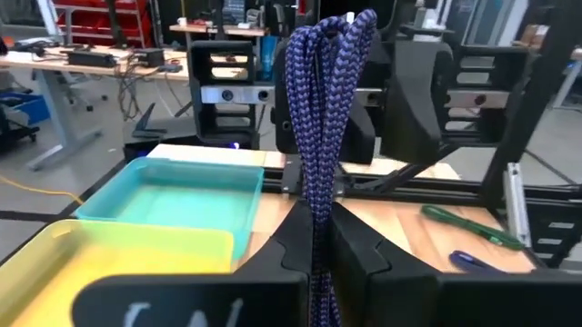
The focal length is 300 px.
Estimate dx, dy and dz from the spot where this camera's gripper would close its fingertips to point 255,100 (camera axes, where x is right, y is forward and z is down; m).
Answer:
(-0.031, 0.053, -0.056)

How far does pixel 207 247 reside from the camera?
409mm

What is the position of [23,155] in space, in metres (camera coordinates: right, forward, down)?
(-2.204, 2.378, -0.087)

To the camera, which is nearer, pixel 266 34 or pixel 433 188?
pixel 433 188

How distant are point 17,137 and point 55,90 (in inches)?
23.20

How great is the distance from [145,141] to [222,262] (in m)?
0.914

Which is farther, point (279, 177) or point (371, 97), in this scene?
point (279, 177)

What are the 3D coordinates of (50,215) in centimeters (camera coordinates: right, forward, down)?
(-148.6, 178.2, 30.2)

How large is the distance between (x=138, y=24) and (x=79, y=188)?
316.0cm

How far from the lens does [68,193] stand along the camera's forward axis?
6.490 feet

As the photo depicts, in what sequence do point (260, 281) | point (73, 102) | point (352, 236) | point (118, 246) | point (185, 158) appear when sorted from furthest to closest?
point (73, 102)
point (185, 158)
point (118, 246)
point (352, 236)
point (260, 281)

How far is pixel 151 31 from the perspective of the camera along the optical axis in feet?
14.373

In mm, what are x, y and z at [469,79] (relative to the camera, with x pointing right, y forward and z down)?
(101, 168, -50)

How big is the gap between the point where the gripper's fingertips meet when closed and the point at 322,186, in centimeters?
1.7

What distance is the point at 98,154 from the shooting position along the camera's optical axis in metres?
2.492

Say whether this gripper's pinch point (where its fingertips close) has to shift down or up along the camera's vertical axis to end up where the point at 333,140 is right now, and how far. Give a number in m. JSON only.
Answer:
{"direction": "up", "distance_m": 0.027}

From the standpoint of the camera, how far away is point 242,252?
1.493 feet

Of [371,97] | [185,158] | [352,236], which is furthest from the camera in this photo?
[185,158]

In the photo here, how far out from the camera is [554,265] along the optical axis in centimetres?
65.1

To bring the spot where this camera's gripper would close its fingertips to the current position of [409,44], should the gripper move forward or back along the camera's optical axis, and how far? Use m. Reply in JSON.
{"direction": "forward", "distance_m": 0.032}

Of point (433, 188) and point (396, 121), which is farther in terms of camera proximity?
point (433, 188)

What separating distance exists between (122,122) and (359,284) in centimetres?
358.1

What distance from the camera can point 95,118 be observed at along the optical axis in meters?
3.125

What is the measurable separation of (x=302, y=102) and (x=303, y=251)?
4.9cm

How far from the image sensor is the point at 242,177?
576mm

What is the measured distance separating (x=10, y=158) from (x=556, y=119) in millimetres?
5969

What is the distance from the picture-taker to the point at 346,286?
0.251 ft
